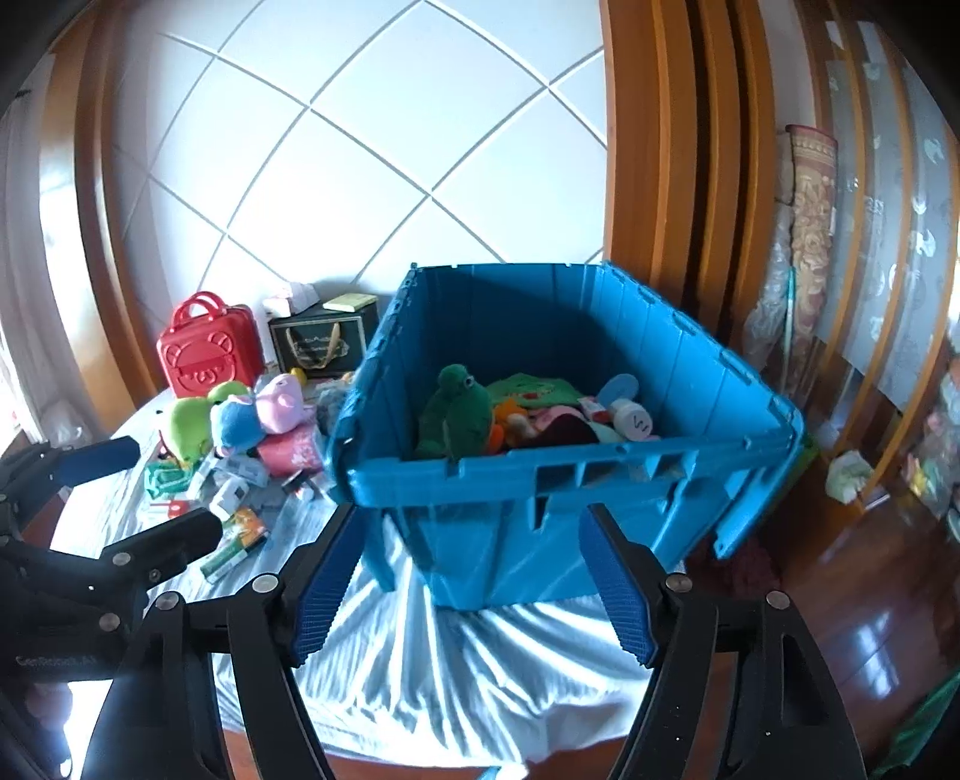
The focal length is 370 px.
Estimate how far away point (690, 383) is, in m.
0.419
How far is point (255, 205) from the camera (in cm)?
78.8
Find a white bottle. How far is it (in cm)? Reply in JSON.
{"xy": [630, 417], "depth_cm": 47.3}
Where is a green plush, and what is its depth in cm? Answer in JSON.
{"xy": [456, 414], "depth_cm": 44.2}
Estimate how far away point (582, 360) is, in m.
0.801
